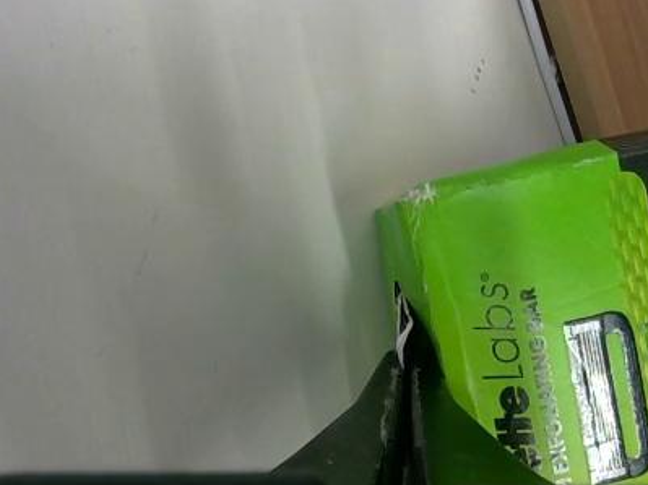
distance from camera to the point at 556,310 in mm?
Approximately 120 mm.
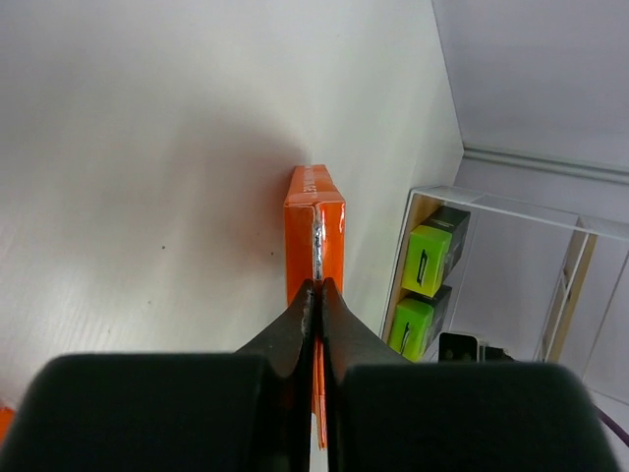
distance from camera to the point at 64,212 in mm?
Approximately 175 mm.
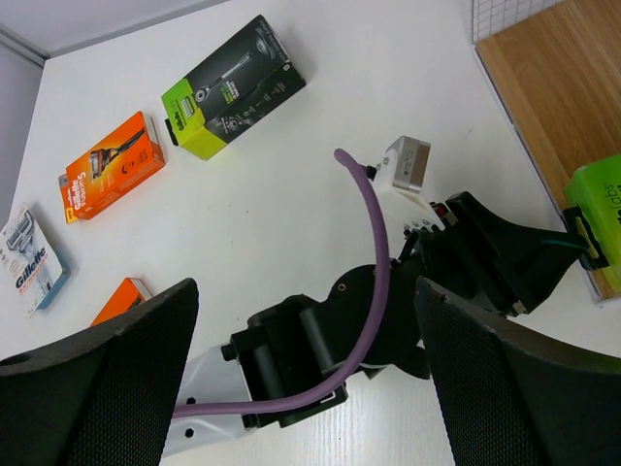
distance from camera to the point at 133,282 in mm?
Approximately 526 mm.
